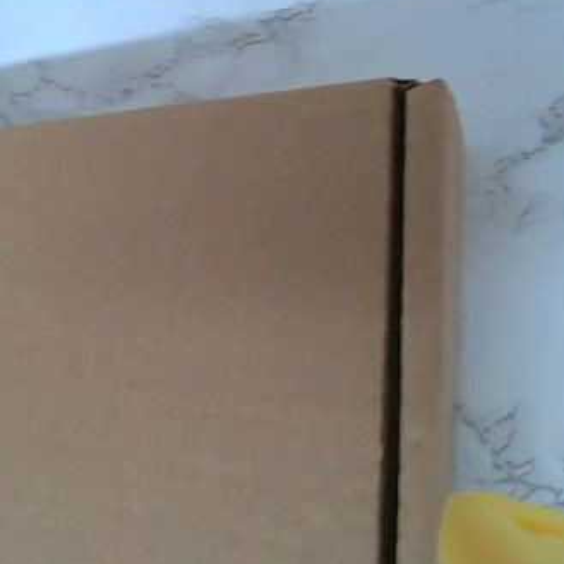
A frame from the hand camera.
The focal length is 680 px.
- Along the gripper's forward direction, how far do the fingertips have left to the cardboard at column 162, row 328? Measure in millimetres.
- ~74 mm
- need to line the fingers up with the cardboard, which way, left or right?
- left
